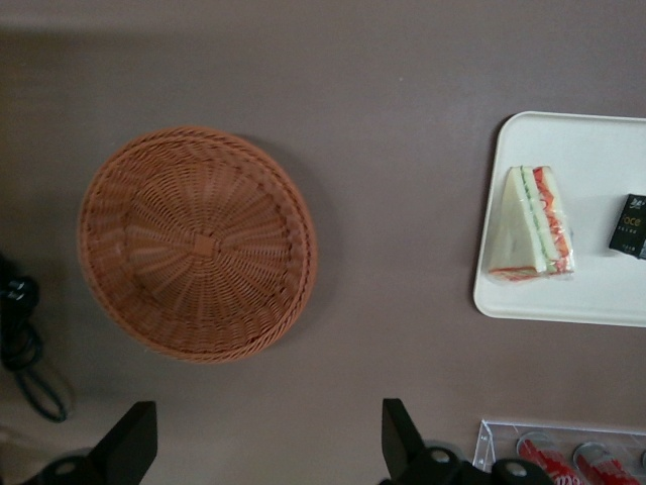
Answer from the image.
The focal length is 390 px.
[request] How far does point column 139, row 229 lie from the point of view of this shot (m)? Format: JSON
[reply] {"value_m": 0.515}
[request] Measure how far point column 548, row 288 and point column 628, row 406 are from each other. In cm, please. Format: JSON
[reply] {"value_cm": 22.3}
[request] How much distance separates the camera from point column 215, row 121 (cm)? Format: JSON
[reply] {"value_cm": 49.3}
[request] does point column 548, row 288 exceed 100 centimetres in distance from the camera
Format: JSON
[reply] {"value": false}
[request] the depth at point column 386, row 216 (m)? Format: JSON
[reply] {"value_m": 0.514}
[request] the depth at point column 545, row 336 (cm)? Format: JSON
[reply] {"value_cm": 54.3}
